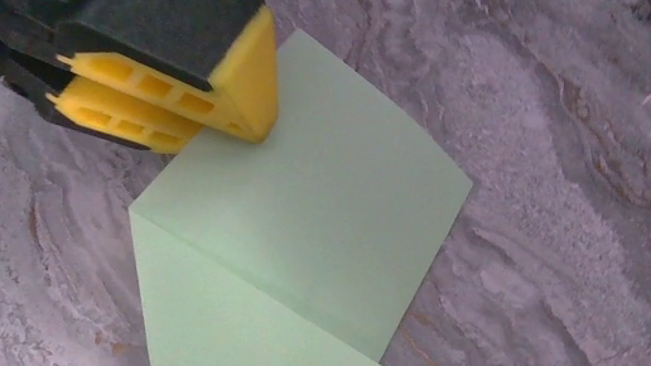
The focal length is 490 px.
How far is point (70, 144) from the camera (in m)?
0.210
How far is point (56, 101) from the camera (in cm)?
15.2
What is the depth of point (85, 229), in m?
0.192
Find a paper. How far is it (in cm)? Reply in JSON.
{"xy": [287, 250], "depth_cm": 17.7}
